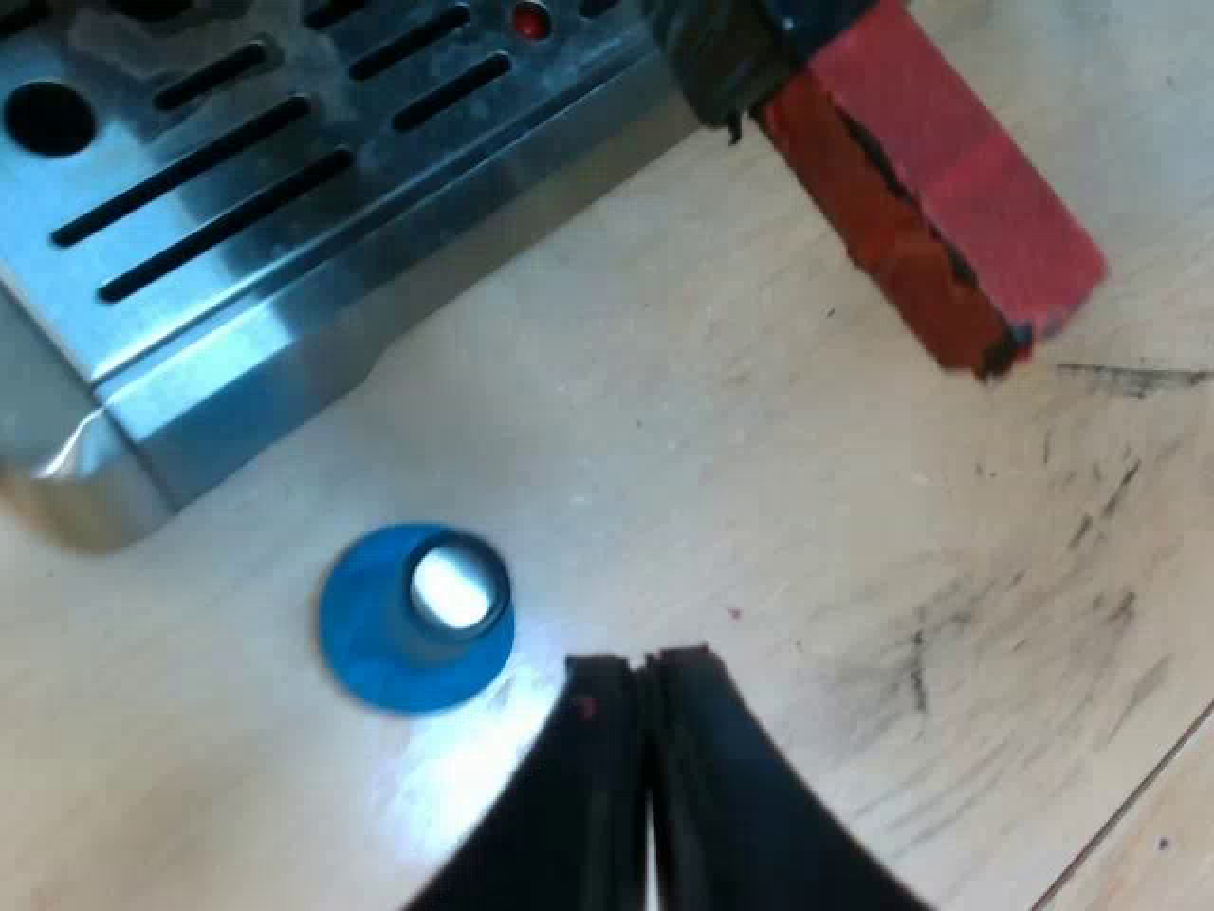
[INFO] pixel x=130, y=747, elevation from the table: 0 mm.
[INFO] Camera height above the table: 311 mm.
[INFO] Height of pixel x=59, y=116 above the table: 57 mm.
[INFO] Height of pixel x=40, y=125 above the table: 57 mm.
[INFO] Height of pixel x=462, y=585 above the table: 69 mm.
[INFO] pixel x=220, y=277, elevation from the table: 58 mm.
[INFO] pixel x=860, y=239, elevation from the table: 185 mm.
